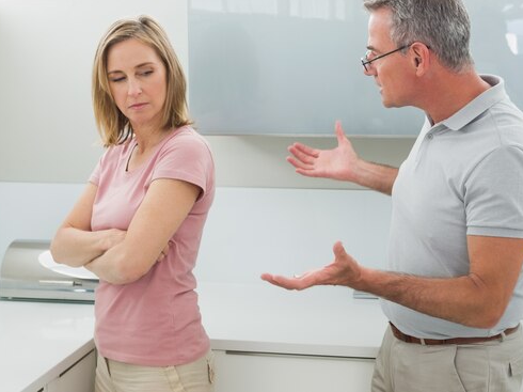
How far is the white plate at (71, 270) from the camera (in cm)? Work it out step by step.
Endpoints: (41, 252), (98, 279)
Actual span ~ 19.8 cm
Span in pixels = sqrt((98 - 41)**2 + (279 - 252)**2) = 63 px
Focal length ~ 810 px
Distance from the camera = focal length * actual span / span in pixels = 810 * 19.8 / 63 = 254.6 cm
